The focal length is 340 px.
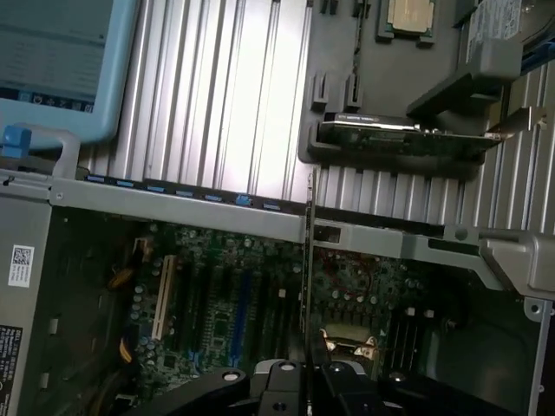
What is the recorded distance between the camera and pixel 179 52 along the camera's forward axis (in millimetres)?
384

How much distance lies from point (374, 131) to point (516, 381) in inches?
8.78

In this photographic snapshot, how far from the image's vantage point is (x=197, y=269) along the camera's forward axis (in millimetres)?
364

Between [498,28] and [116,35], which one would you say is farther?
[116,35]

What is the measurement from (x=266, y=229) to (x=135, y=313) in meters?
0.219

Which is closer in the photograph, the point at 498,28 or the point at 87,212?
the point at 87,212

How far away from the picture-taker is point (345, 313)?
36.3 centimetres

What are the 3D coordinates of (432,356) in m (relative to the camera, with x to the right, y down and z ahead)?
(0.169, 0.157, 0.367)

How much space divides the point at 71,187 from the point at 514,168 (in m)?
0.447

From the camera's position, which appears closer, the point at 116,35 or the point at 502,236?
the point at 502,236

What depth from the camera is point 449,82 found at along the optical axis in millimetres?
291

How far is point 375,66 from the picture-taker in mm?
378

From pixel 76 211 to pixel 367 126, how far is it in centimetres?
24.5

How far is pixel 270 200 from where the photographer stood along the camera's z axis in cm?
37.3

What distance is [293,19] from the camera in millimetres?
389

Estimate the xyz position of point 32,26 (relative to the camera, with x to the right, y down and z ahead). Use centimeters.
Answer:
(-25.0, -19.0, 34.6)

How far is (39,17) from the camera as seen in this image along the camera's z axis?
0.347 m

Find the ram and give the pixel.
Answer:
[310, 261]
